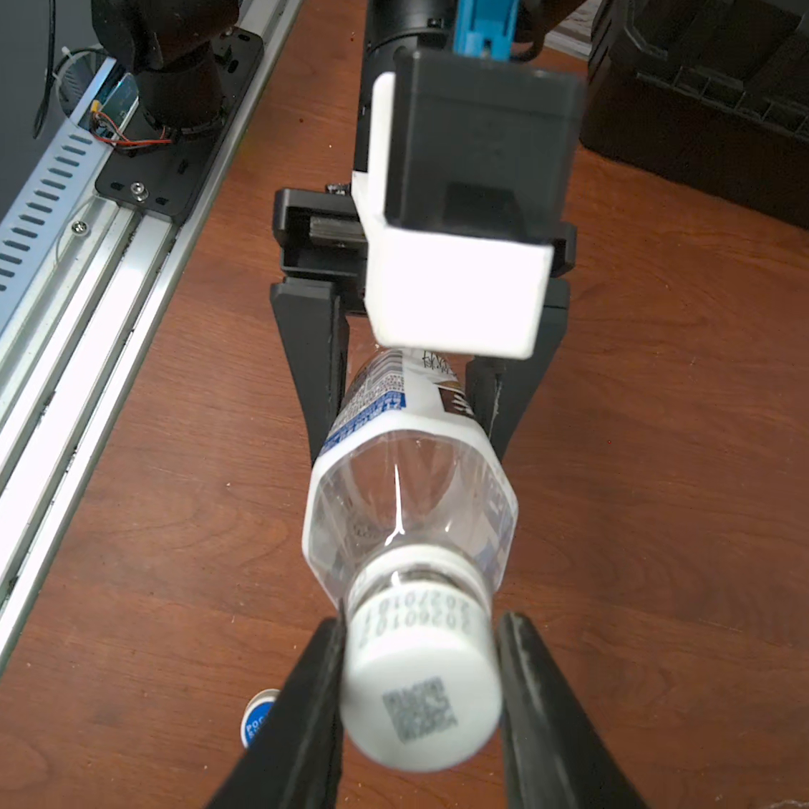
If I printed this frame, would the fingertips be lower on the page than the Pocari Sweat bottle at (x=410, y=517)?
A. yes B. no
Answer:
A.
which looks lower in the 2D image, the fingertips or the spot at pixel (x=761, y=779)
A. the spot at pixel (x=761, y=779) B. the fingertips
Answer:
A.
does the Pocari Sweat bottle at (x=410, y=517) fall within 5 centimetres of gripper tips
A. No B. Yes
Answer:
B.
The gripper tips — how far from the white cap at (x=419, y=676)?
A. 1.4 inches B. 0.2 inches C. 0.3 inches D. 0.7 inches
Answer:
D.
